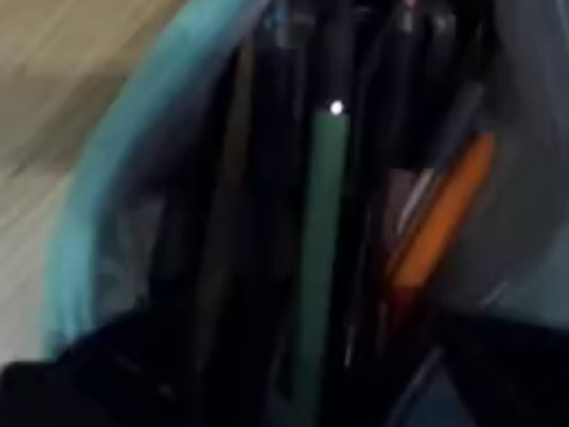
Prompt: i need the depth for the green stick at pixel (x=320, y=263)
A) 11.2 centimeters
B) 22.7 centimeters
Response: B)

Prompt: Check: the surface at (x=296, y=143) nearer than 12 centimeters to camera?
A) No
B) Yes
Response: A)

Prompt: What is the distance between the green stick at pixel (x=320, y=263) and the surface at (x=298, y=154), measured point to point?
A) 10.2 centimeters
B) 3.1 centimeters
C) 5.6 centimeters
Response: B)

Prompt: The surface at (x=250, y=40) and the surface at (x=296, y=143): distance?
A) 1.4 centimeters
B) 0.3 centimeters
C) 0.7 centimeters
D) 3.1 centimeters
Response: D)

Prompt: Please give distance of the surface at (x=18, y=136) from the surface at (x=458, y=1).
A) 8.1 centimeters
B) 13.6 centimeters
Response: B)

Prompt: how far away is the surface at (x=250, y=40) from the camera in this shot
A) 14.5 centimeters
B) 22.7 centimeters
Response: B)

Prompt: is the surface at (x=298, y=154) closer than 10 centimeters to the camera
A) No
B) Yes
Response: A)

Prompt: what depth is the surface at (x=379, y=270) at
A) 41.7 centimeters
B) 23.4 centimeters
Response: B)

